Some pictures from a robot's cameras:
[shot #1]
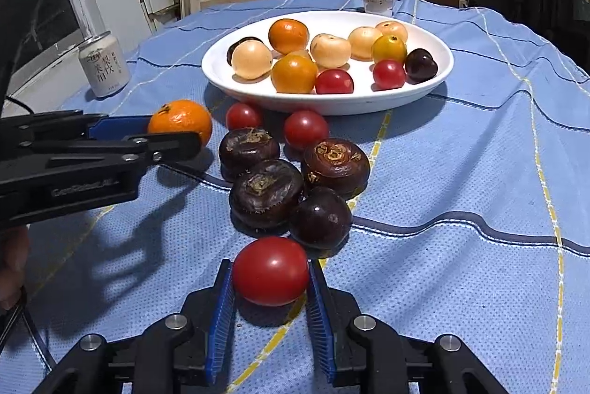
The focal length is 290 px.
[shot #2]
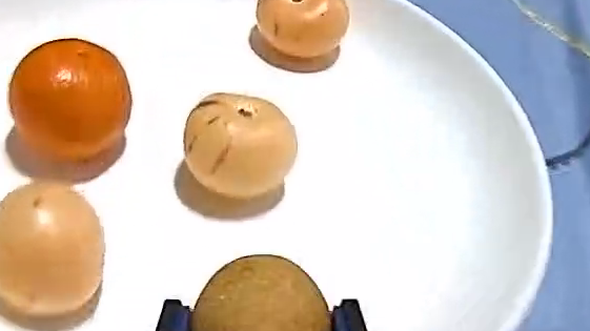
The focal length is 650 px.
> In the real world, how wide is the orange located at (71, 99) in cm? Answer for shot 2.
4.6 centimeters
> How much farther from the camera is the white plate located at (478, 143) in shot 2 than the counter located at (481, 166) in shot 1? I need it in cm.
11.5 centimeters
